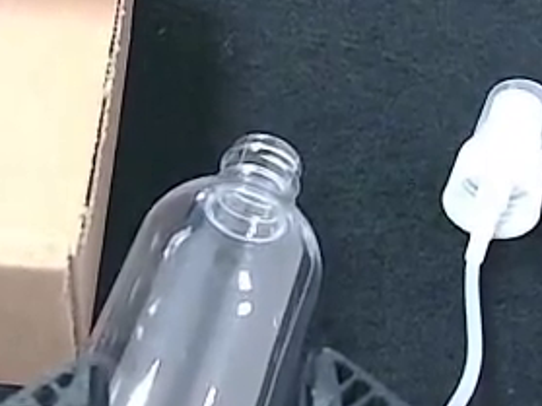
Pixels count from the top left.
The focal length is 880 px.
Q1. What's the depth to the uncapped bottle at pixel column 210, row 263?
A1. 179 mm

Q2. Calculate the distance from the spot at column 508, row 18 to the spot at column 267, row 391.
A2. 167 mm

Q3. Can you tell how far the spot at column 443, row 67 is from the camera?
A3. 270 mm

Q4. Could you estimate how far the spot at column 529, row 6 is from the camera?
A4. 290 mm

